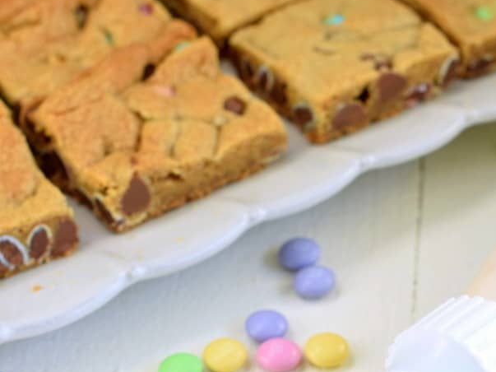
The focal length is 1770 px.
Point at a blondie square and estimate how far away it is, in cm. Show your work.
Position in the image: (153, 130)
Opposite edges: (39, 147), (270, 109)
Size in the image = √((270 - 39)² + (147 - 109)²) = 234 px
Actual size ≈ 7.4 cm
Depth = focal length · actual size / size in the image = 1770 · 7.4 / 234 = 56.0 cm
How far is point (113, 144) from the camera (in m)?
0.555
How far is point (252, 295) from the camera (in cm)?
57.8
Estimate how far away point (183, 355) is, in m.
0.543
